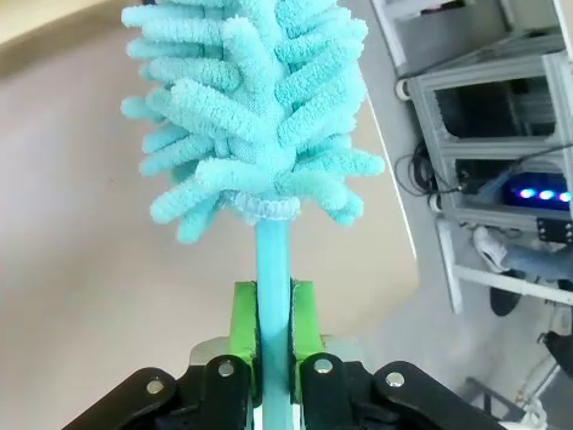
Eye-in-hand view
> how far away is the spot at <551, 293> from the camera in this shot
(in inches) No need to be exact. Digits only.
57
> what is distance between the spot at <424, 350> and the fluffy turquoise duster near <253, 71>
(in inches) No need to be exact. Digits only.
75
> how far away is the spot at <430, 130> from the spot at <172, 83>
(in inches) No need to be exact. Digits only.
64
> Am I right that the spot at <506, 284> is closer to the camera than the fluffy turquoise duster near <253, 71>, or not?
no
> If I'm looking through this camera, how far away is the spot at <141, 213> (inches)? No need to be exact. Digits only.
14
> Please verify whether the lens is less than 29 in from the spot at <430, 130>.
no
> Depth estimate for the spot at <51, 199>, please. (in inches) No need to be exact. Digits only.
13
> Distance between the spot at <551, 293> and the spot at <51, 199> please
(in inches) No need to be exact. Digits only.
65
